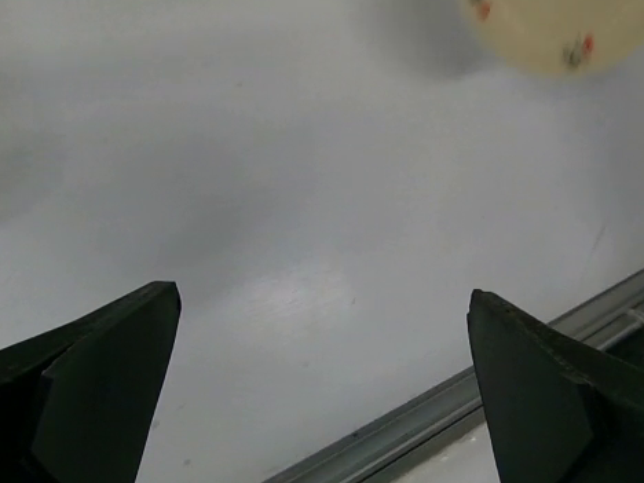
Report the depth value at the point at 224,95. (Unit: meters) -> Approximately 0.334 m.
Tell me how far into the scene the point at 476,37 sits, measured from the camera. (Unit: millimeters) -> Approximately 429 mm.
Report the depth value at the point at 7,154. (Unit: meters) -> Approximately 0.282 m.
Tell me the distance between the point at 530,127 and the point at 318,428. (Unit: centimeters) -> Approximately 31.9 cm.
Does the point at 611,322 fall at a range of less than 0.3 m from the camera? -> No.
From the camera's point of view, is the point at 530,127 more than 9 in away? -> Yes.
